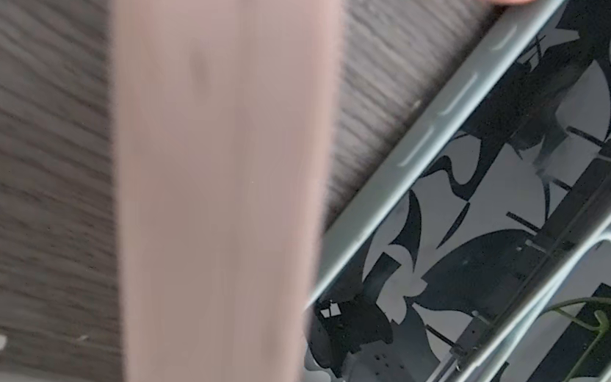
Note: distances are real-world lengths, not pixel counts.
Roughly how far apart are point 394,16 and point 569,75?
54 mm

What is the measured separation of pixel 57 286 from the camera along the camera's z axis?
0.086 metres

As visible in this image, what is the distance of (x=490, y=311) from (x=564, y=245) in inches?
1.05

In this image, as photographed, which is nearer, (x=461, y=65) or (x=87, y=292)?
(x=87, y=292)

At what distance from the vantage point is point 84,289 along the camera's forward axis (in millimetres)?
90

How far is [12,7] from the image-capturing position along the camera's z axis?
7.0cm

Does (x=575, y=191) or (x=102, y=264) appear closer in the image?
(x=102, y=264)

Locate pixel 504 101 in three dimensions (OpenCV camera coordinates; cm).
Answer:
(4.2, -1.7, 13.1)

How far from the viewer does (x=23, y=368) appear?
87 millimetres

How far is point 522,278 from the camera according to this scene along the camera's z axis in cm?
16.0

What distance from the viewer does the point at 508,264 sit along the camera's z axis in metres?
0.154

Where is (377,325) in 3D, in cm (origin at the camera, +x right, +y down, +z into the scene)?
(1.8, 3.4, 13.7)

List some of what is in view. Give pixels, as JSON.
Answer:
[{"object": "phone", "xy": [222, 193]}]

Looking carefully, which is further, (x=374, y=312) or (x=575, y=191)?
(x=575, y=191)

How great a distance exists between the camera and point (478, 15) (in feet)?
0.394

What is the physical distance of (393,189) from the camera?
0.404 feet

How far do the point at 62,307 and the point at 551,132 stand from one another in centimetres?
12.3
